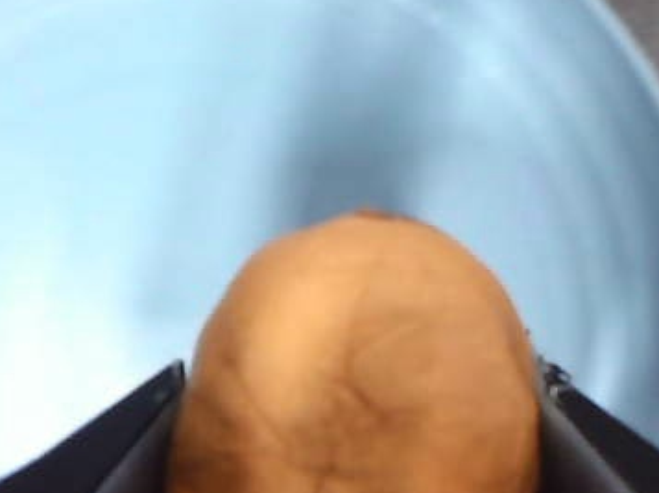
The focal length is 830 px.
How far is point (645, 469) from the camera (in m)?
0.096
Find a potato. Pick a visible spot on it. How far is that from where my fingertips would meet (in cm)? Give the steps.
Where the fingertips would meet: pixel (353, 383), depth: about 13.4 cm
Potato: pixel (353, 442), depth: about 9.1 cm
Forward = object depth - fingertip depth = 9.1 - 13.4 = -4.3 cm
Right of the fingertips: about 0.0 cm
Down from the fingertips: about -0.2 cm
Distance = sqrt(forward^2 + right^2 + down^2) = sqrt((-4.3)^2 + 0.0^2 + (-0.2)^2) = 4.3 cm
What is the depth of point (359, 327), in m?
0.098
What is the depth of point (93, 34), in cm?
15.6
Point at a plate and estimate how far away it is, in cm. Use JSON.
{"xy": [91, 45], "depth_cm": 15.6}
